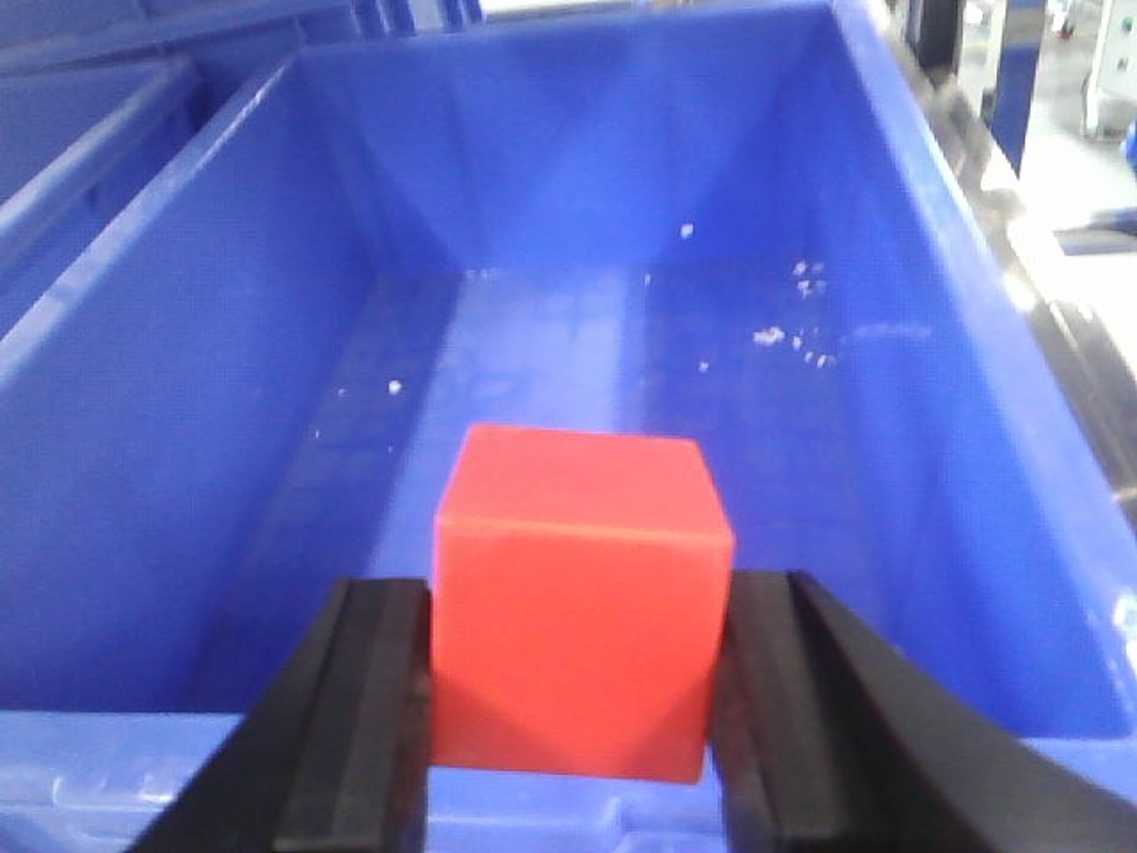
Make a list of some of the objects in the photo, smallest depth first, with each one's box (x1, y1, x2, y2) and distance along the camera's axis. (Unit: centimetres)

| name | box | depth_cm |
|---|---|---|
| blue plastic bin | [0, 62, 197, 336] | 46.5 |
| blue plastic bin | [0, 0, 1137, 853] | 59.7 |

